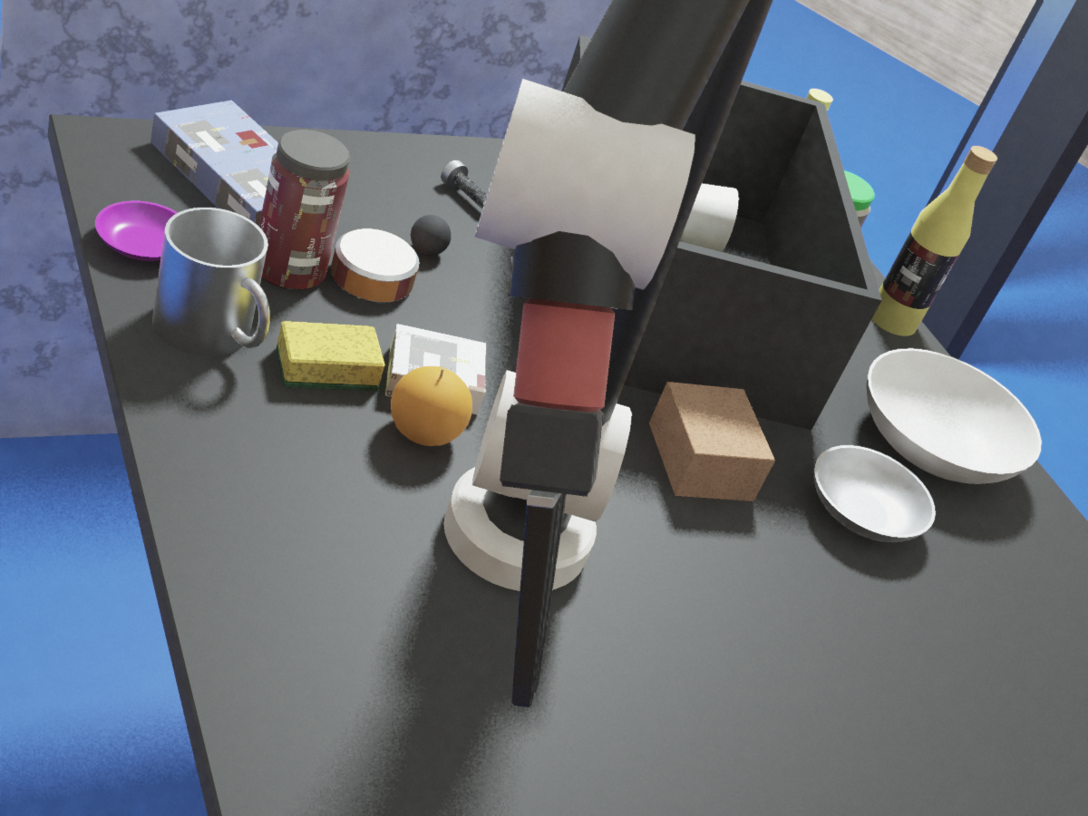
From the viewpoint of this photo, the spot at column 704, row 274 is 4 ft away.
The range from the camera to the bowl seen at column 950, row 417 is 5 ft.
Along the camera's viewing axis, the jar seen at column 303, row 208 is 4 ft out.
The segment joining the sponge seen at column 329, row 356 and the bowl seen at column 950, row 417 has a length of 2 ft.
